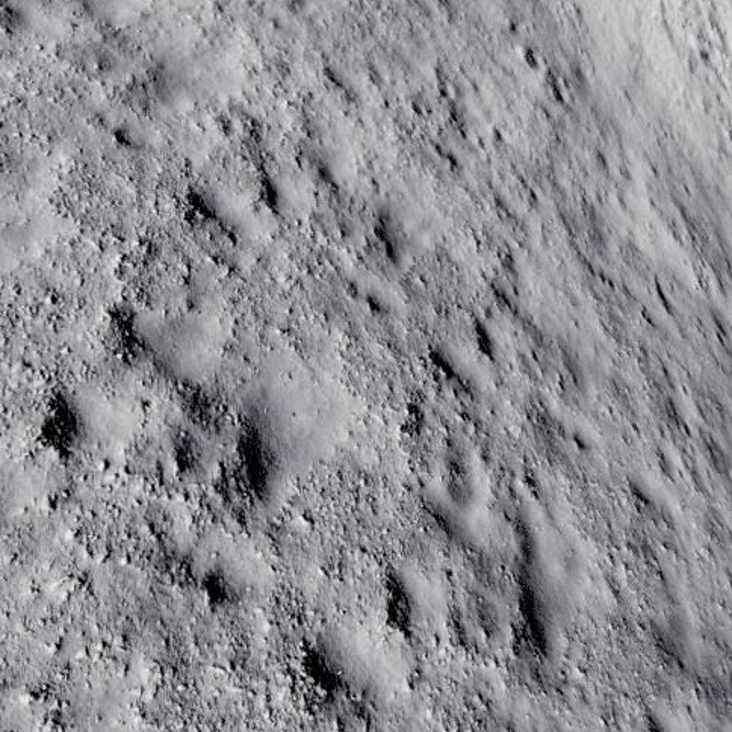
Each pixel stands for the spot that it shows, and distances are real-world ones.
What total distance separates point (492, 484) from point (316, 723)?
11.3 feet

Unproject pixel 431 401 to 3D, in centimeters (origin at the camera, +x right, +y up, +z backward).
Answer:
(98, -49, -703)

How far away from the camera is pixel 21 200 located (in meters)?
5.81

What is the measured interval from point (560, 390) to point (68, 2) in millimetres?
9770

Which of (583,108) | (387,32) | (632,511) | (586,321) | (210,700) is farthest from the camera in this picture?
(583,108)

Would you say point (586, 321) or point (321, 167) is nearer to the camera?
point (321, 167)

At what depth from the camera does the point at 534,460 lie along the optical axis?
24.3ft

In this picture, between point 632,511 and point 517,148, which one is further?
point 517,148

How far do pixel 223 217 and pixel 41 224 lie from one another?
2.08m

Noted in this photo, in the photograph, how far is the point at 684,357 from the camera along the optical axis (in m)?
10.2

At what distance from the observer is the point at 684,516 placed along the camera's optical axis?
826cm

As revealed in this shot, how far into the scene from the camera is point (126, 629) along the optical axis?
4.79m

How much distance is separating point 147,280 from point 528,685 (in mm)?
6743

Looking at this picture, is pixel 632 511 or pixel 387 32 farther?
pixel 387 32

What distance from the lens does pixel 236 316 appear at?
6.34 m

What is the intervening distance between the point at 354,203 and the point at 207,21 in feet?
13.2

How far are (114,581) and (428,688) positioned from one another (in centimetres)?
348

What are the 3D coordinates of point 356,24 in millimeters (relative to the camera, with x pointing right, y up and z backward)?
(-184, 7142, -9596)

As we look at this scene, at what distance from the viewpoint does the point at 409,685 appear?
218 inches

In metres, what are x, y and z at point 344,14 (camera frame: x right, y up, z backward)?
(-0.43, 7.33, -9.55)

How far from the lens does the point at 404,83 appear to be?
31.5 feet

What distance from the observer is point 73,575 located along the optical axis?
479 centimetres

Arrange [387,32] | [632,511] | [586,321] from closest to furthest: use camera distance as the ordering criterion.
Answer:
1. [632,511]
2. [586,321]
3. [387,32]
